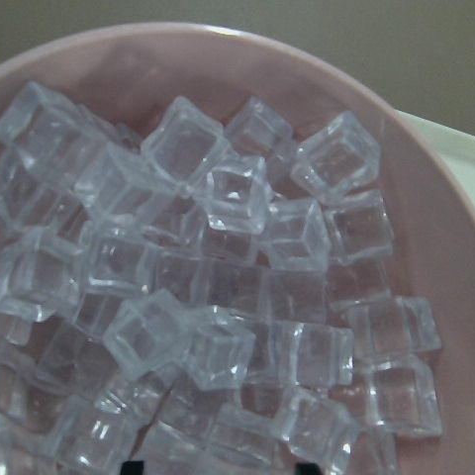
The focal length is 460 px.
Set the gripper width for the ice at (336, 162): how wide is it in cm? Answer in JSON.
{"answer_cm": 3.0}
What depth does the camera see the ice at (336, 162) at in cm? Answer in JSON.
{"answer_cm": 16.7}
